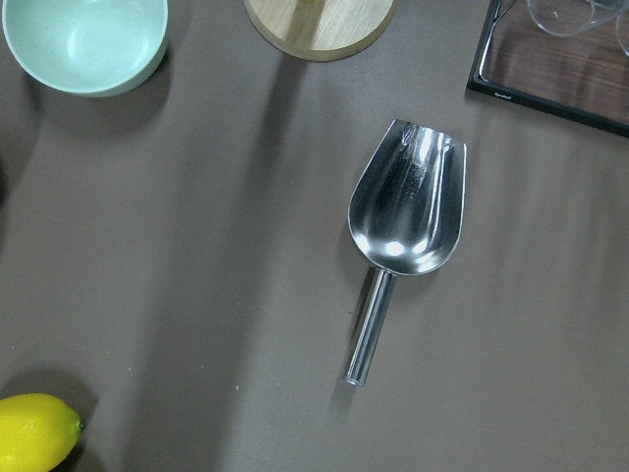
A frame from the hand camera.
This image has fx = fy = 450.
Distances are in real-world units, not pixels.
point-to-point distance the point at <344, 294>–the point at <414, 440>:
14.4 centimeters.
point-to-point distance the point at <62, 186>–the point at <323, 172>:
23.9 centimeters.
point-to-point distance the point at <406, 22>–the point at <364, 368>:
32.0 centimeters.
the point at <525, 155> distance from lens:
42.7 centimeters.
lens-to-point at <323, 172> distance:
42.1 centimeters.
